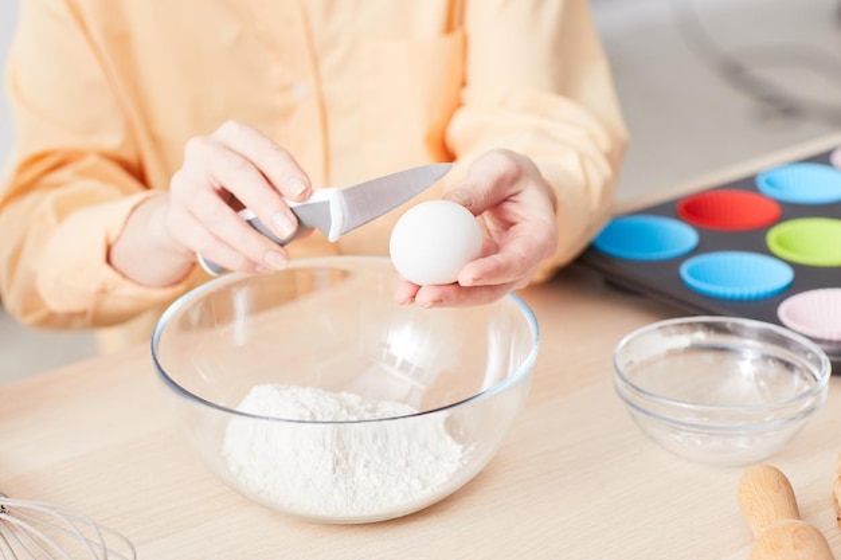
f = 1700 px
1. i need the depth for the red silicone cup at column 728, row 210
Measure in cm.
The camera is 115.9 cm from the red silicone cup at column 728, row 210.
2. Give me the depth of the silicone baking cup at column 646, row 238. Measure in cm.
Estimated at 112.5 cm.
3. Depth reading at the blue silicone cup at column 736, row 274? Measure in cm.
106.6 cm or so.
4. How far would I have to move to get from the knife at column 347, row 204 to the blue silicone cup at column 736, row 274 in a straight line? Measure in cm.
Around 30.5 cm, point to point.
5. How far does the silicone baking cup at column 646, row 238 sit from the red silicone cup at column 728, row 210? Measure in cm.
Estimated: 7.2 cm.
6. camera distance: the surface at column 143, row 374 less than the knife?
no
